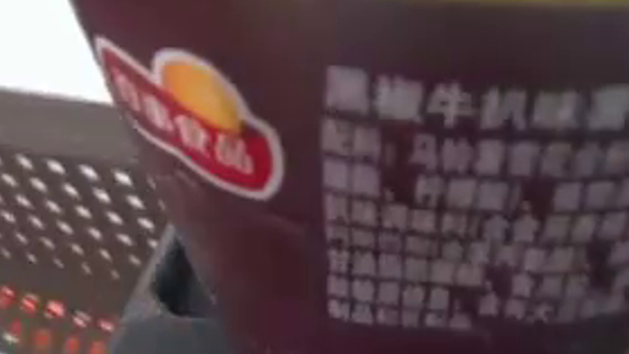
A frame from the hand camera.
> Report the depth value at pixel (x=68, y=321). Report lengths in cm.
25.7
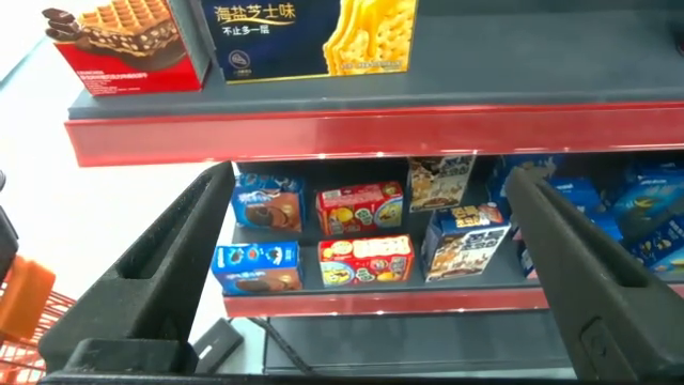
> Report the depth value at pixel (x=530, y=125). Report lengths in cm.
28.8
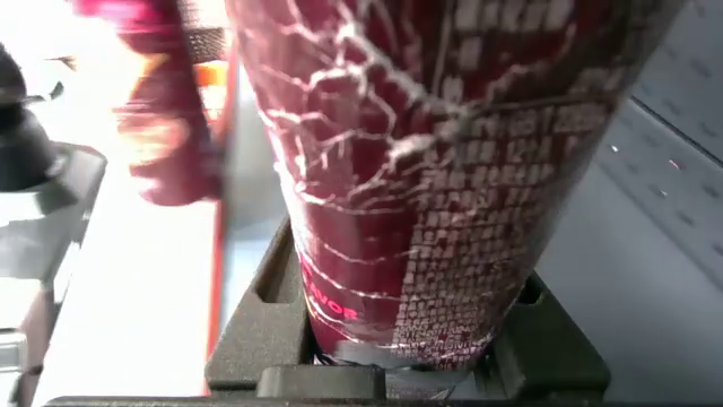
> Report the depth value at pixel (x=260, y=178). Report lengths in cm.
32.0
